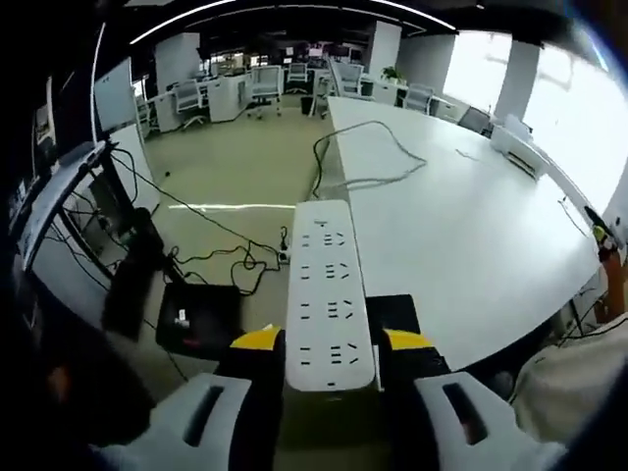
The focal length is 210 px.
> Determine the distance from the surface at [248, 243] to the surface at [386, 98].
2.90 m
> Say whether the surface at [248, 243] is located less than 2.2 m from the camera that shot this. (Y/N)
Y
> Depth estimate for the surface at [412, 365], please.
0.07 m
